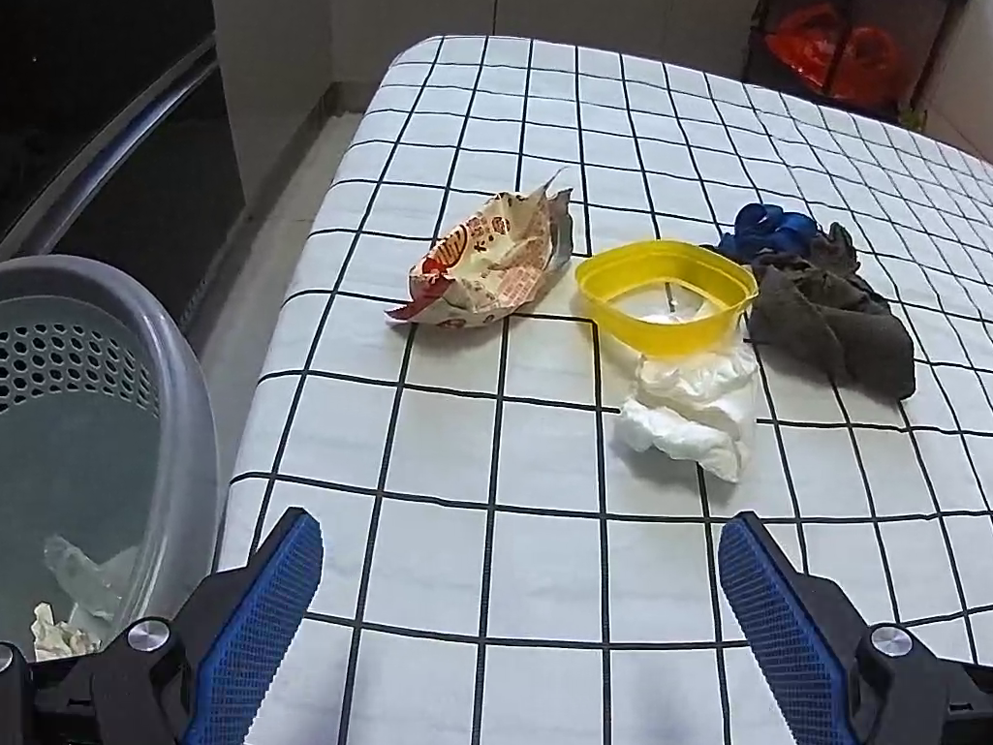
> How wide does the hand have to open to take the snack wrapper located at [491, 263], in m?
Roughly 0.046 m.
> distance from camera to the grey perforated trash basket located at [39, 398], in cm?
Roughly 26.9 cm from the viewpoint.
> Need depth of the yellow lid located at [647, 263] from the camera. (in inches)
Approximately 11.0 in.
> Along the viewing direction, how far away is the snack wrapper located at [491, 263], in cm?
The camera is 26.8 cm from the snack wrapper located at [491, 263].
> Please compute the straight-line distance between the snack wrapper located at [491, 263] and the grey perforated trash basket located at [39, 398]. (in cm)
Around 28.3 cm.
